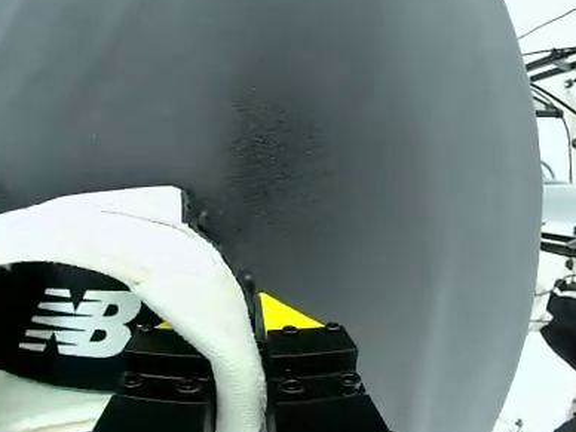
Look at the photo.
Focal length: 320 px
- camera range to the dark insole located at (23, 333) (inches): 3.3
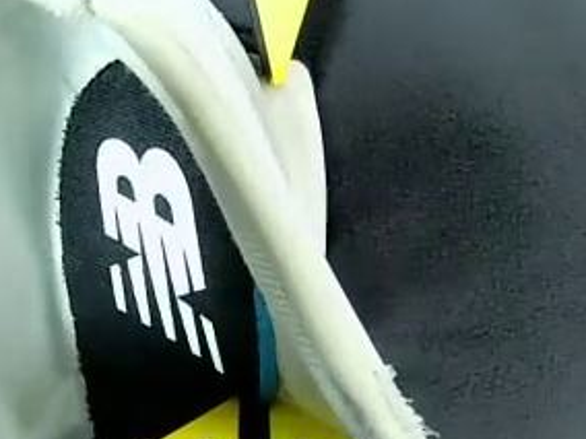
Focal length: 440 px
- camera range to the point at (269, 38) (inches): 3.9
